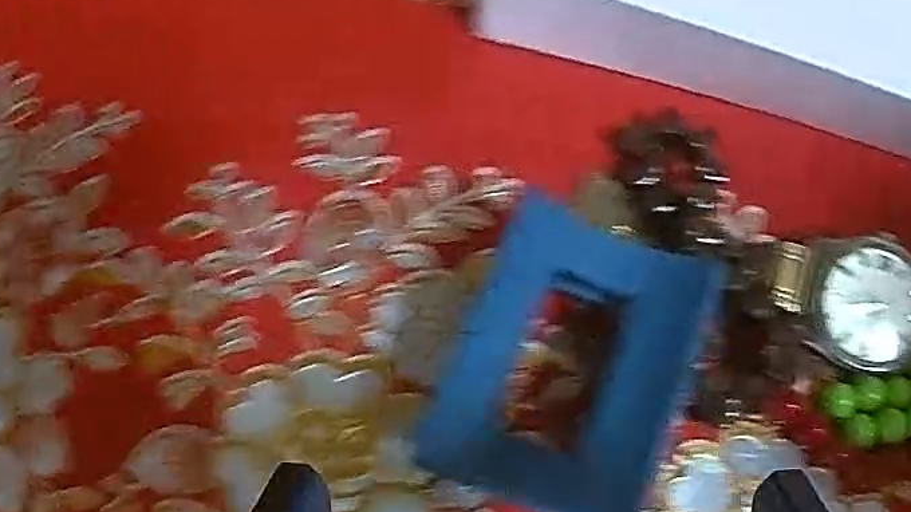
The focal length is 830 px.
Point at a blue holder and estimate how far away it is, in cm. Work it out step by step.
Location: (663, 298)
Endpoints: (465, 322), (681, 411)
Apparent size = √((681 - 465)² + (411 - 322)²) = 234 px
True size ≈ 4.7 cm
Distance from the camera = focal length · true size / apparent size = 830 · 4.7 / 234 = 16.7 cm
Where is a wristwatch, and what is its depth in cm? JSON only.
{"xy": [871, 310], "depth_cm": 20.1}
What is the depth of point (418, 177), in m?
0.21
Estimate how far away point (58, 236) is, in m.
0.18
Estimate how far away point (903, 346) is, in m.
0.20
